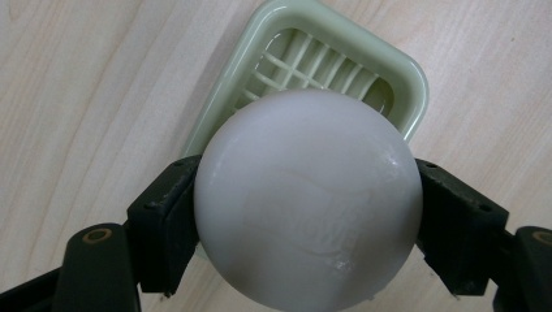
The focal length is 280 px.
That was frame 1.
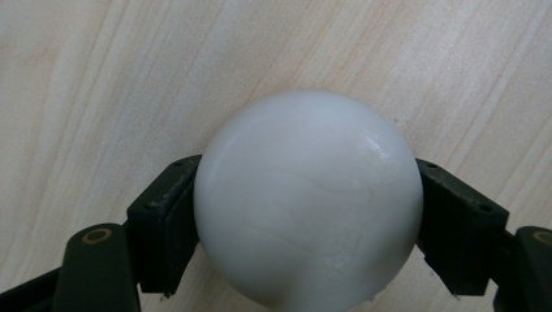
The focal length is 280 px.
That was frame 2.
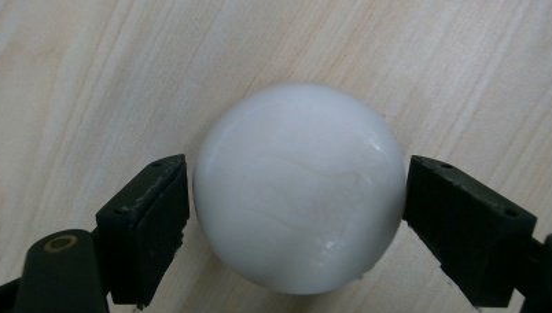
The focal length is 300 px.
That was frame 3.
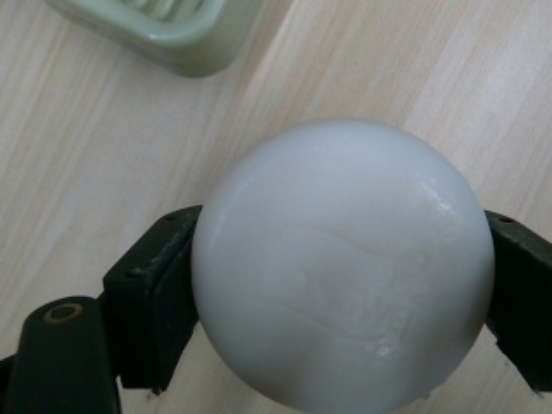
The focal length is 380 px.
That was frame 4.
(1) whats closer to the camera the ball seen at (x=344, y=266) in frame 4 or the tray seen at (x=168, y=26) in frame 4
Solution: The ball
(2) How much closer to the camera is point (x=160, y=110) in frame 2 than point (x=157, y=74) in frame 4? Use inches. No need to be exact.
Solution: 2 inches
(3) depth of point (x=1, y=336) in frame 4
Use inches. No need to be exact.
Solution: 7 inches
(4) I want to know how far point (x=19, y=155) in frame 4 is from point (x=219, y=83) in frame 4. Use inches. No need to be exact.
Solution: 4 inches
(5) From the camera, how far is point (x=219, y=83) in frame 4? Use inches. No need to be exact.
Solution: 6 inches
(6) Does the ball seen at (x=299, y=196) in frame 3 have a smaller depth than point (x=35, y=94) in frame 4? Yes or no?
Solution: Yes
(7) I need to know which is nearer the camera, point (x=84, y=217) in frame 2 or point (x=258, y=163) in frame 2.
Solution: Point (x=258, y=163) in frame 2
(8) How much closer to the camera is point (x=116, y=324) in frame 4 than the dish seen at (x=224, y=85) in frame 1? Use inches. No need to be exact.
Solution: 2 inches
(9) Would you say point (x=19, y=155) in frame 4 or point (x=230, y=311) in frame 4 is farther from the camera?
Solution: Point (x=19, y=155) in frame 4
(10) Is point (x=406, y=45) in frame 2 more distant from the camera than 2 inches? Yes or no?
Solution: Yes
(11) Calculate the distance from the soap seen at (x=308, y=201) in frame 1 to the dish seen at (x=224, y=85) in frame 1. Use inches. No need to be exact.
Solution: 3 inches
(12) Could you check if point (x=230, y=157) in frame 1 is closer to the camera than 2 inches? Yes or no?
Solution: No
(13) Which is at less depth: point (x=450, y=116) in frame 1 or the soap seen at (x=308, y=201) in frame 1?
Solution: The soap seen at (x=308, y=201) in frame 1
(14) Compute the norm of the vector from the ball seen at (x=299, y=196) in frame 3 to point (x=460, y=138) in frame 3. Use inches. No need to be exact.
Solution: 3 inches
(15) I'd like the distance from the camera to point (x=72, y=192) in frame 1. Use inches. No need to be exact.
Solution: 6 inches
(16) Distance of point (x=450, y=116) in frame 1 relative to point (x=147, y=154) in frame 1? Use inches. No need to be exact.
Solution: 7 inches
